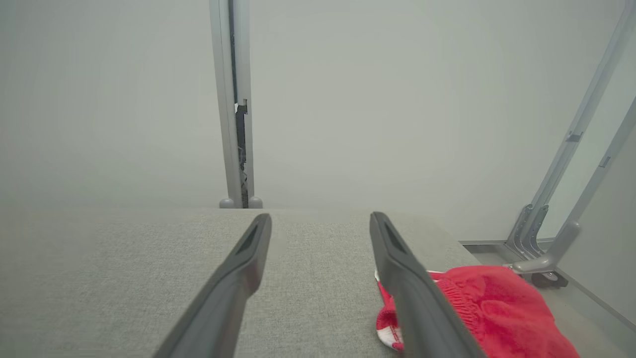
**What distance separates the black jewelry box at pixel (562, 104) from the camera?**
not in this picture

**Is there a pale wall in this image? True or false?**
true

